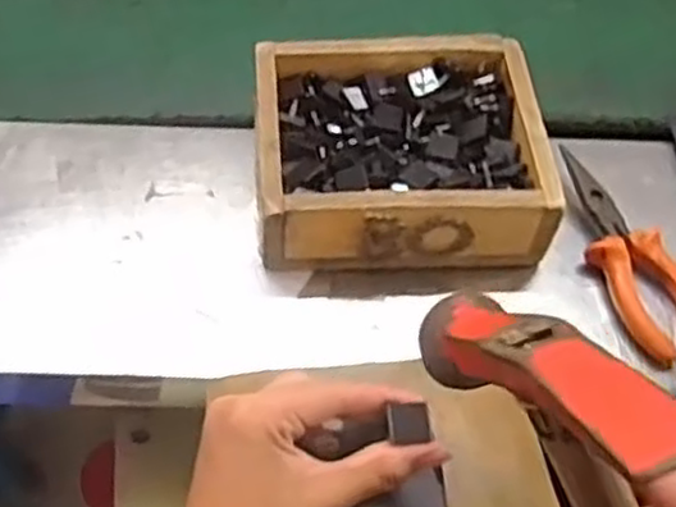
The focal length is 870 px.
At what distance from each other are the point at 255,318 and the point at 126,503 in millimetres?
166

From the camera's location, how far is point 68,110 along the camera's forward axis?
2.186 ft

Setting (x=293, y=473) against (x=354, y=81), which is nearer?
(x=293, y=473)

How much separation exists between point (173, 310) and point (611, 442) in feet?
1.169

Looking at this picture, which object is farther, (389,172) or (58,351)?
(389,172)

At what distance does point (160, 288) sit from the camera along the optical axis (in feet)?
1.764

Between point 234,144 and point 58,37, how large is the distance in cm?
22.4

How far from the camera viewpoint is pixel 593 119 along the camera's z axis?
67.0 centimetres

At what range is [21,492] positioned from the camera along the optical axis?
3.851 ft

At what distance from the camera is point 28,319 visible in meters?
0.522

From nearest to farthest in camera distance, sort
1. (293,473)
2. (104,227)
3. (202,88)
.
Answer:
(293,473), (104,227), (202,88)

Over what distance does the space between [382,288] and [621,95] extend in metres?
0.264

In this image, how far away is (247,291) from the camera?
0.541 m

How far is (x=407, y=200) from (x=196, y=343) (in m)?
0.153

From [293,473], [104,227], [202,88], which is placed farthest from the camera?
[202,88]

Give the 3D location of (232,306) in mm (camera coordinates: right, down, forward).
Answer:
(-66, 33, 536)

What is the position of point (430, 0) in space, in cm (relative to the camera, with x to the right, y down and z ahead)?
(7.9, -21.6, 74.9)

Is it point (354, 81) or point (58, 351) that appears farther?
point (354, 81)

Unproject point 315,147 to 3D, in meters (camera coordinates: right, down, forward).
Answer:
(-0.015, -0.069, 0.571)

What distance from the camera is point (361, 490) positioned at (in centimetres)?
39.3

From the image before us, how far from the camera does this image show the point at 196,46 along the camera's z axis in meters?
0.729

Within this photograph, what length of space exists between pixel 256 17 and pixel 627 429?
60.5 centimetres

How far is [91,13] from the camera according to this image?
28.98 inches
